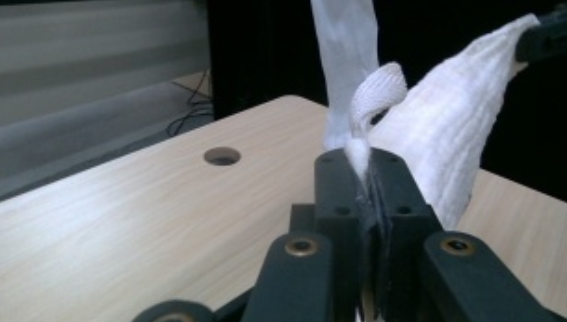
Q: Checking: how far is the surface at (75, 88) from my camera right now?
A: 1.495 m or so.
Q: i need the depth for the surface at (549, 164)
A: Looks like 0.972 m.
Q: How much distance separates the camera from the surface at (149, 278)?
A: Around 0.369 m.
Q: Estimate depth: the surface at (456, 120).
A: I'd say 0.168 m.
Q: Is the surface at (26, 231) nearer the camera than the surface at (30, 75), or is it the reverse?
A: Pretty sure it's the surface at (26, 231).
Q: Range to the surface at (290, 108)?
A: Somewhere near 0.698 m.
Q: How far off is the surface at (456, 120) from the surface at (290, 108)?
A: That's roughly 0.539 m.
